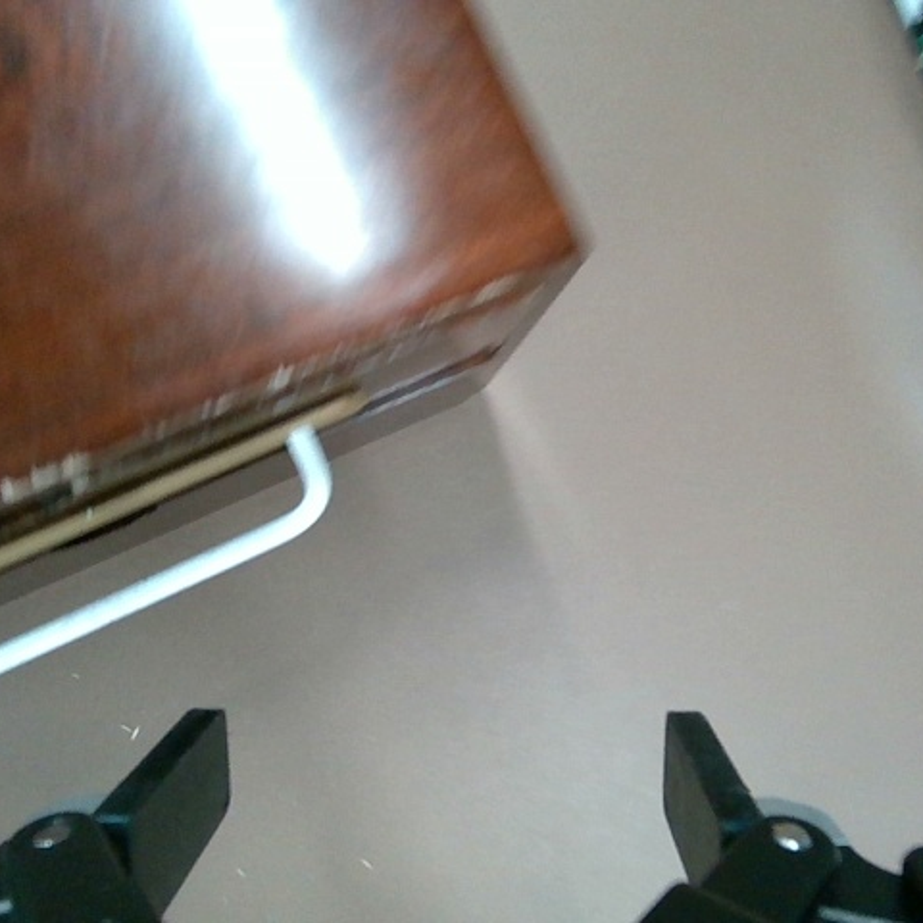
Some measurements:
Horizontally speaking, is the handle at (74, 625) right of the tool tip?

no

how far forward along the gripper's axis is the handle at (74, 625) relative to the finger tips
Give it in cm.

8.5

